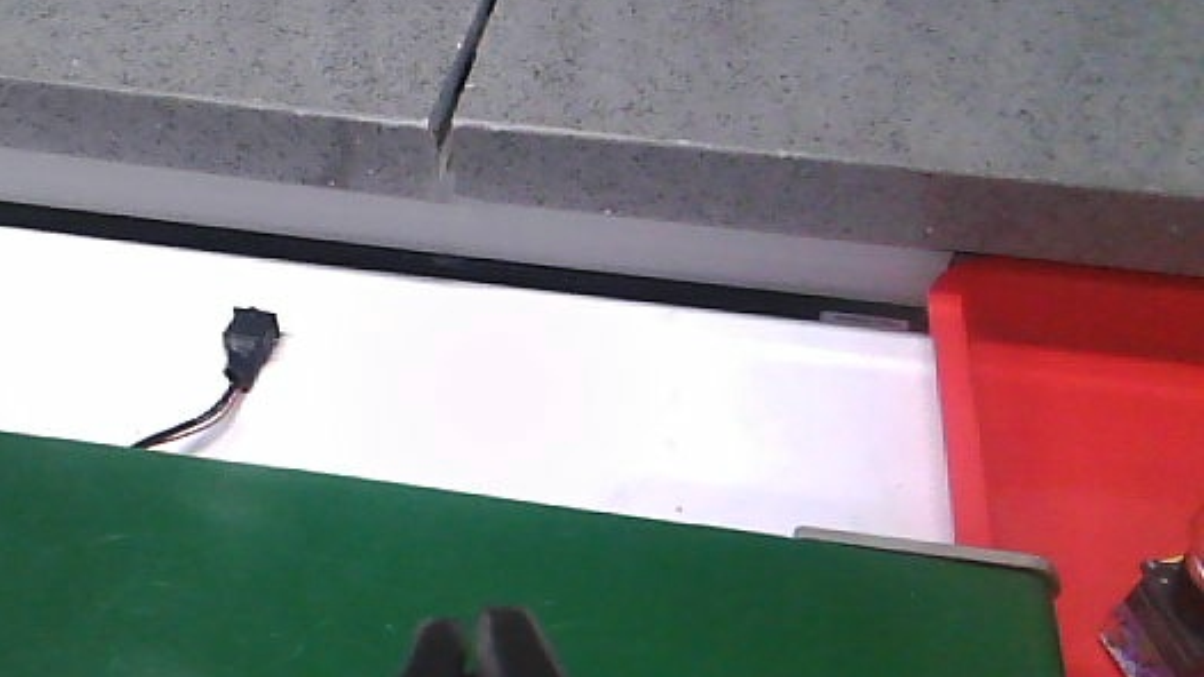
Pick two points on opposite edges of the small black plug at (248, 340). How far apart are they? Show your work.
Real size ≈ 3.6 cm
Opposite edges: (231, 380), (262, 311)
Apparent size = √((262 - 231)² + (380 - 311)²) = 76 px
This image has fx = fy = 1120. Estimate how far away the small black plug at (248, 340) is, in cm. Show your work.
Depth = focal length · real size / apparent size = 1120 · 3.6 / 76 = 53.1 cm
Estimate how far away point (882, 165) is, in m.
0.444
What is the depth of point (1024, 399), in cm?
48.3
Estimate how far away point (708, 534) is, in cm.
35.7
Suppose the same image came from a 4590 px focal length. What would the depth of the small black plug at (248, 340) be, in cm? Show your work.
Depth = focal length · real size / apparent size = 4590 · 3.6 / 76 = 217.4 cm
